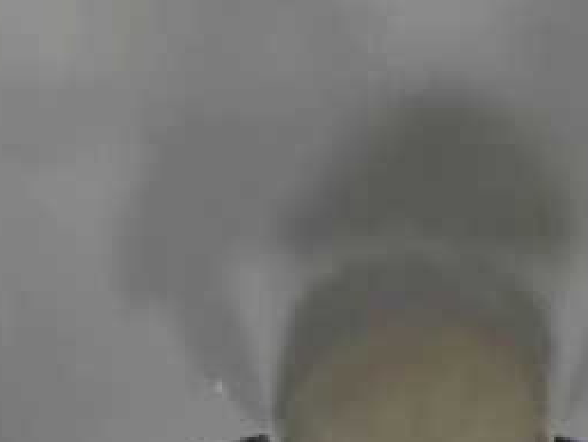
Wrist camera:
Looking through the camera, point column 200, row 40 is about 9 in away.
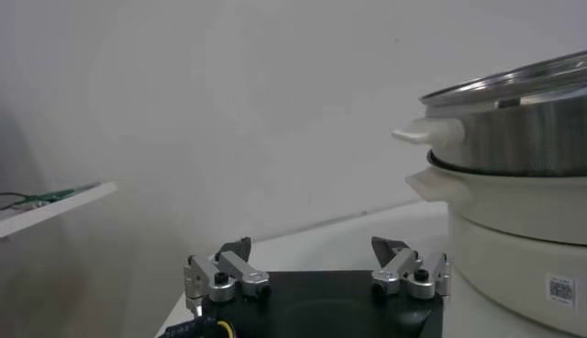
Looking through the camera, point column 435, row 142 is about 11 in away.
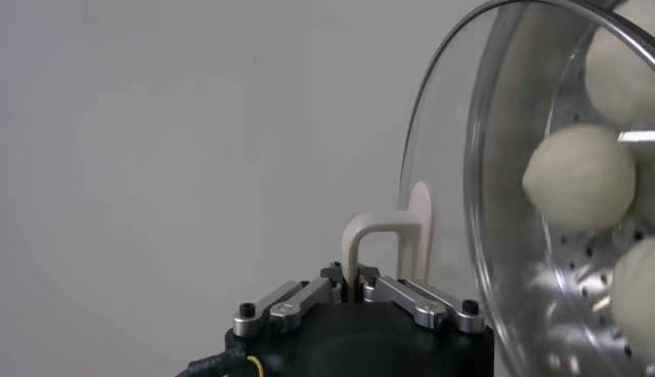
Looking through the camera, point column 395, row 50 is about 18 in away.
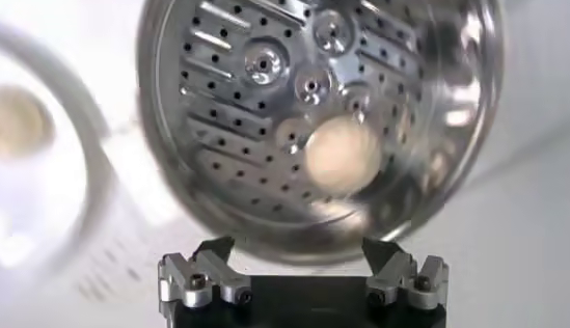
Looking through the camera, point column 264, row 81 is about 13 in away.
